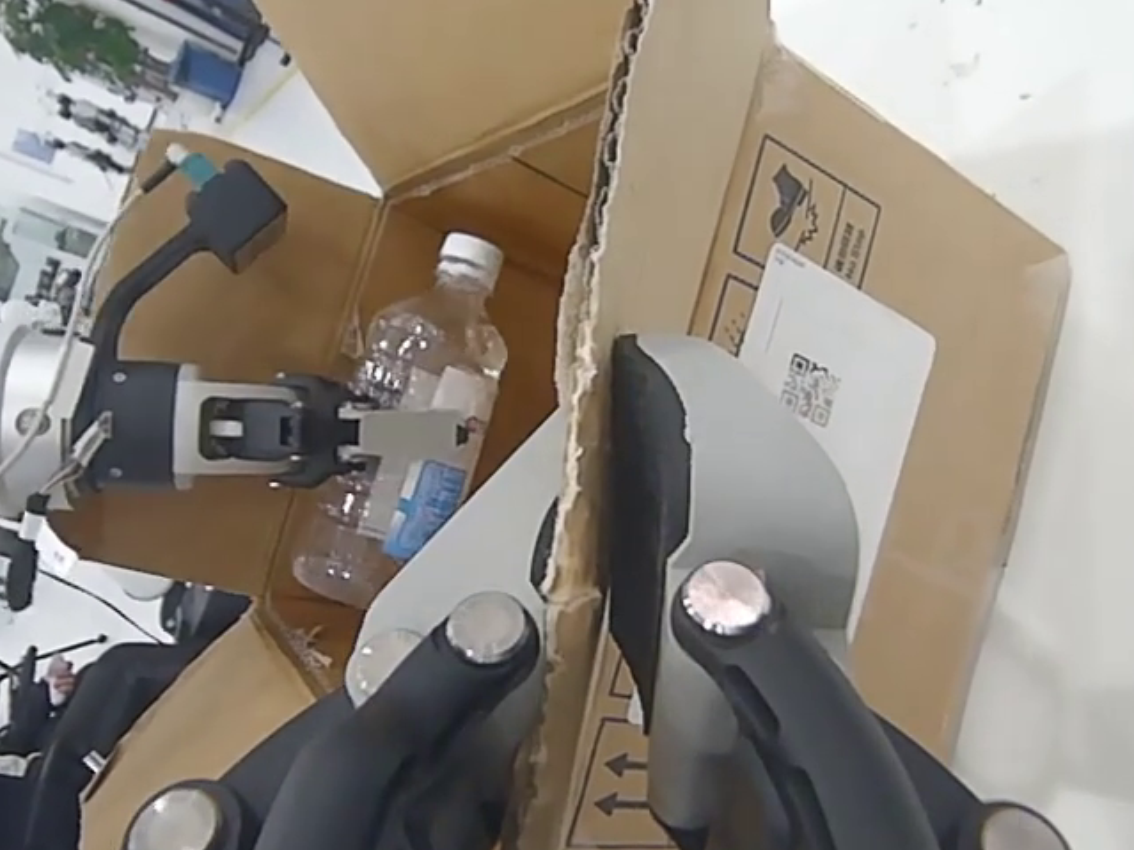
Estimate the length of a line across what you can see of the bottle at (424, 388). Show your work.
True size ≈ 19.2 cm
Edges: (354, 604), (474, 236)
Size in pixels = √((474 - 354)² + (604 - 236)²) = 387 px
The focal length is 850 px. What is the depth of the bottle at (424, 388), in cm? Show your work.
Distance from the camera = focal length · true size / size in pixels = 850 · 19.2 / 387 = 42.2 cm
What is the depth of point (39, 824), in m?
1.603
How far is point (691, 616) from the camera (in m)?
0.083
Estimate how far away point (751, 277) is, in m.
0.204
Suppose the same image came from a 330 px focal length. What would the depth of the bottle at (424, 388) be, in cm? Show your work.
Distance from the camera = focal length · true size / size in pixels = 330 · 19.2 / 387 = 16.4 cm
